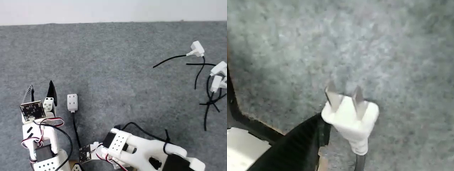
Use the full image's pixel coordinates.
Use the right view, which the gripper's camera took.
**Question:** Is distance camera to the spot at pixel (349,108) smaller than 22 centimetres? Answer yes or no.
**Answer:** Yes.

**Question:** Please compare the white two-prong plug seen at (351,116) and the spot at pixel (440,7) and say which is nearer to the camera.
**Answer:** The spot at pixel (440,7).

**Question:** please estimate depth for the spot at pixel (404,35)
(in cm)
**Answer:** 8.0 centimetres.

**Question:** How far off is the spot at pixel (311,87) from whoever took this picture in cm?
**Answer:** 10.5 centimetres.

**Question:** What is the distance between the camera and the spot at pixel (453,44) in cm?
**Answer:** 7.8 centimetres.

**Question:** What's the straight distance from the white two-prong plug seen at (351,116) over to the spot at pixel (311,87) in cm?
**Answer:** 2.4 centimetres.

